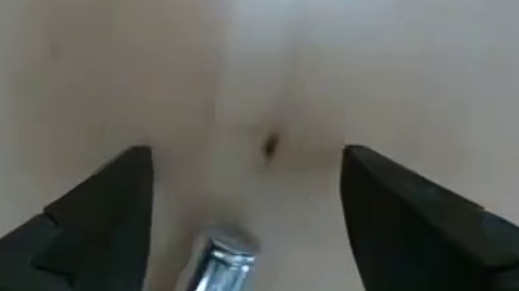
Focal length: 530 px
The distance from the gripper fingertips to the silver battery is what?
0.026 metres in a straight line.
